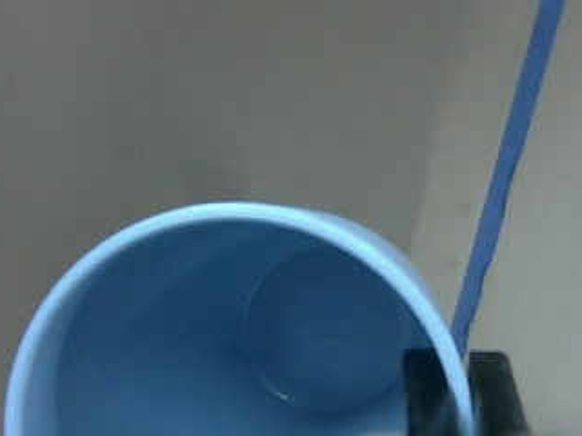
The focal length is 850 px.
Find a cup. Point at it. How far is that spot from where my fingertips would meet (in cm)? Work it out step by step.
Where the fingertips would meet: pixel (458, 407), depth ≈ 15.9 cm
Cup: pixel (226, 338), depth ≈ 22.5 cm
Forward = object depth - fingertip depth = 22.5 - 15.9 = 6.6 cm
Right of the fingertips ≈ -5.6 cm
Down from the fingertips ≈ -0.2 cm
Straight-line distance = √(forward² + right² + down²) = √(6.6² + (-5.6)² + (-0.2)²) = 8.7 cm
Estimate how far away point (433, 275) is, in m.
0.29
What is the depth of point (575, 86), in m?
0.30
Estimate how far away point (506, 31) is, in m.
0.28
